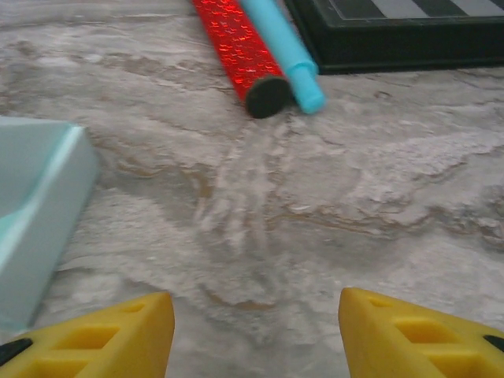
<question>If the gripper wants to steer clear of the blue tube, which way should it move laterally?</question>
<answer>left</answer>
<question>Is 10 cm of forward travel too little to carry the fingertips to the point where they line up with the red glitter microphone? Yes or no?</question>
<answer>Yes</answer>
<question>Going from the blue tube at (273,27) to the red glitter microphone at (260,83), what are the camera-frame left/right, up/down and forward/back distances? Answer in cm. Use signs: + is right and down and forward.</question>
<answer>[-1.3, +6.6, -5.2]</answer>
